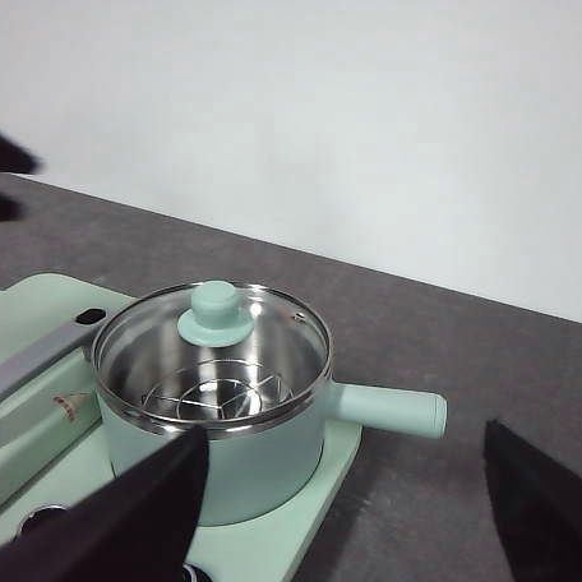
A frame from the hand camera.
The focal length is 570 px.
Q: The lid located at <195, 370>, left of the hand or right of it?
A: Left
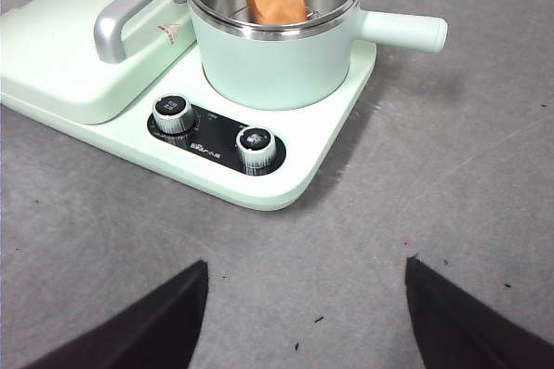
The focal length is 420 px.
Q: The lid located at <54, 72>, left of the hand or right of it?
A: Left
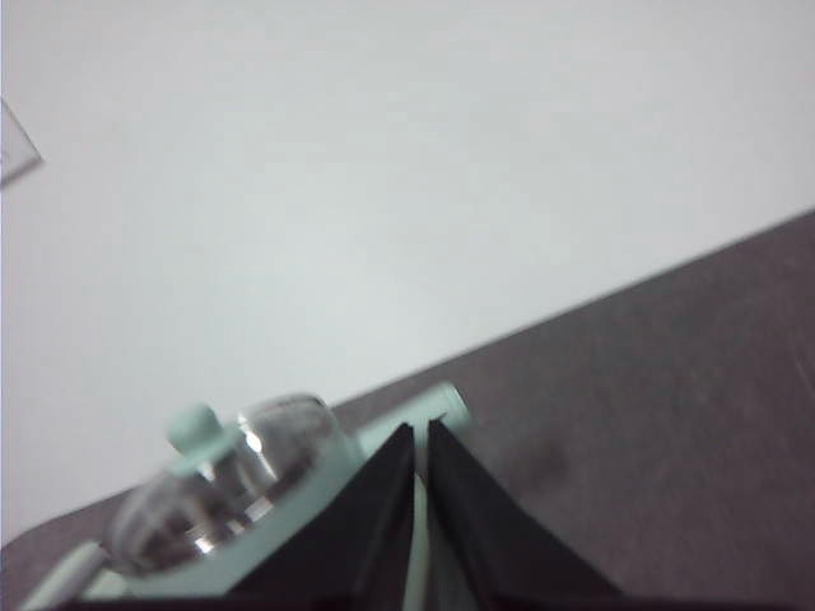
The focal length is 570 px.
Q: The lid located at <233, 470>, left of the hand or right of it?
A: Left
